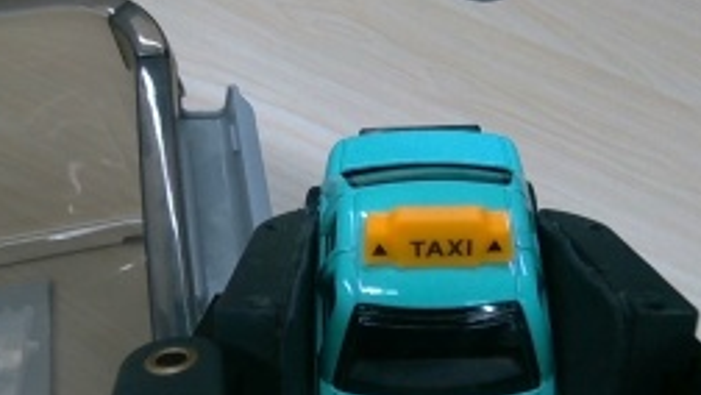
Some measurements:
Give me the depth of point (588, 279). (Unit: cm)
7.6 cm
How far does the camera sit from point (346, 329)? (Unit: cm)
8.0 cm
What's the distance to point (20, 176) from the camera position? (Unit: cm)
26.9 cm
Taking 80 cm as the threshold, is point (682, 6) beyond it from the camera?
No
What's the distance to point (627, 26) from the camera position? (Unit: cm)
36.1 cm
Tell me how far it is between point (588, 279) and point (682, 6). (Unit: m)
0.363 m
